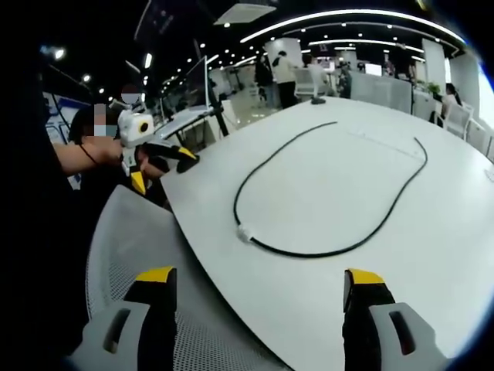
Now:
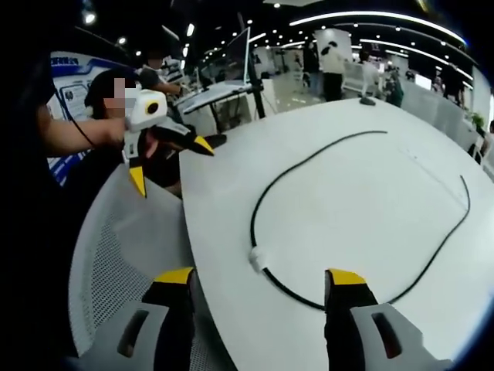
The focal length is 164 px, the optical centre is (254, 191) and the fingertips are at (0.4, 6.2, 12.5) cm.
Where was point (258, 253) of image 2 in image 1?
[244, 228]
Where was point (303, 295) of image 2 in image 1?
[290, 251]
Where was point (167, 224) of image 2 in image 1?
[163, 234]
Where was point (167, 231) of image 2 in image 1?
[165, 239]
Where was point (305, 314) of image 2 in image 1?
[295, 265]
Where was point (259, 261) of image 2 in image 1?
[246, 233]
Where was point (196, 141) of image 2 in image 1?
[180, 151]
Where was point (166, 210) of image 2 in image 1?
[161, 220]
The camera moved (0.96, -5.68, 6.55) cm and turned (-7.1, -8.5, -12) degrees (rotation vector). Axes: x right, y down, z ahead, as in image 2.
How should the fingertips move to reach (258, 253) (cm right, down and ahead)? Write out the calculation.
Same point in image 1: (244, 228)
Lens distortion: small
Without the rotation = (244, 228) rotated by (7.1, 8.5, 12) degrees = (263, 207)
Disparity in y = 207 − 253 = -46 px
Pixels from centre = 207 − 191 = 16 px
Depth = (focal length × move down − pixels from centre × move ahead) ÷ disparity = (164 × (-5.68) − 16 × 6.55) ÷ (-46) = (-931.52 − 104.8) ÷ (-46) = -1036.32 ÷ (-46) = 22.5 cm
Right of the camera ≈ 0.7 cm
Down from the camera ≈ 8.9 cm
From the fingertips = (right, down, depth) − fingertips = (0.7, 8.9, 22.5) − (0.4, 6.2, 12.5) = (0.3, 2.7, 10.0) cm
Would closing now pinch that exact spot? no
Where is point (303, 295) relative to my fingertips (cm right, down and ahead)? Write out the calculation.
Same point in image 1: (290, 251)
Lens distortion: too large to triangulate
Depth ≈ 16.9 cm
Right of the camera ≈ 6.2 cm
Down from the camera ≈ 13.1 cm
From the fingertips = (right, down, depth) − fingertips = (6.2, 13.1, 16.9) − (0.4, 6.2, 12.5) = (5.8, 6.9, 4.4) cm
Would closing now pinch that exact spot? no
